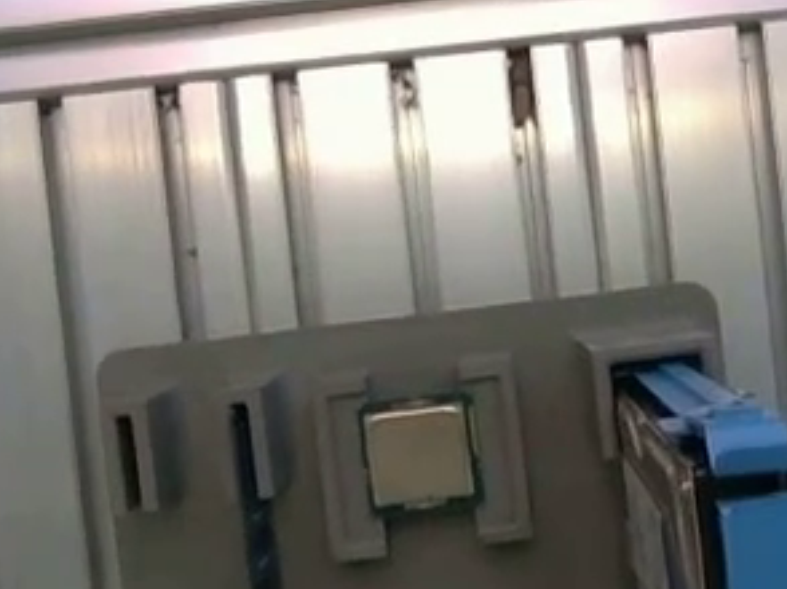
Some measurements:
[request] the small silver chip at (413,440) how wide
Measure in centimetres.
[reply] 3.3 centimetres
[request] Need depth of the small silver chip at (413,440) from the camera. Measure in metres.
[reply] 0.340 metres
